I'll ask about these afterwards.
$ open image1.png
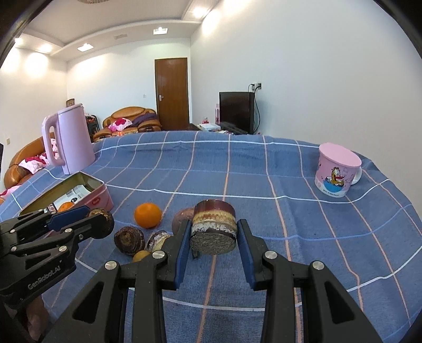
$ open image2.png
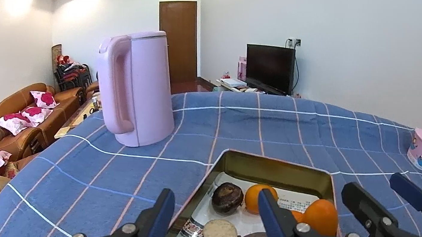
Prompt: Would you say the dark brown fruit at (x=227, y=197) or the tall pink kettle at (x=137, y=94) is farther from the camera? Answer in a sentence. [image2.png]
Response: From the camera's viewpoint, the farther of the dark brown fruit at (x=227, y=197) and the tall pink kettle at (x=137, y=94) is the tall pink kettle.

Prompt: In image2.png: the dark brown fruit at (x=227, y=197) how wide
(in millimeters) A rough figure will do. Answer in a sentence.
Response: A grasp on the dark brown fruit at (x=227, y=197) requires a jaw opening of about 34 millimeters.

